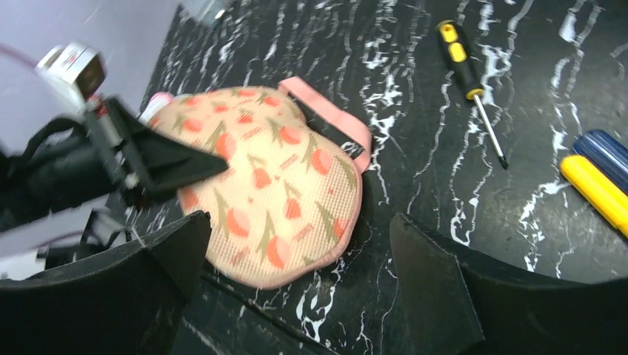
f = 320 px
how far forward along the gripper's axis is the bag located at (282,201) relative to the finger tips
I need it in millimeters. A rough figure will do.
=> 108
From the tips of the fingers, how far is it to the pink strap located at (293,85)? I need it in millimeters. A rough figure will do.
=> 321
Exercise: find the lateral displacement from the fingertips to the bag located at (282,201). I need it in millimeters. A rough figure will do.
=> left 23
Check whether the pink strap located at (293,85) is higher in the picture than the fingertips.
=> yes
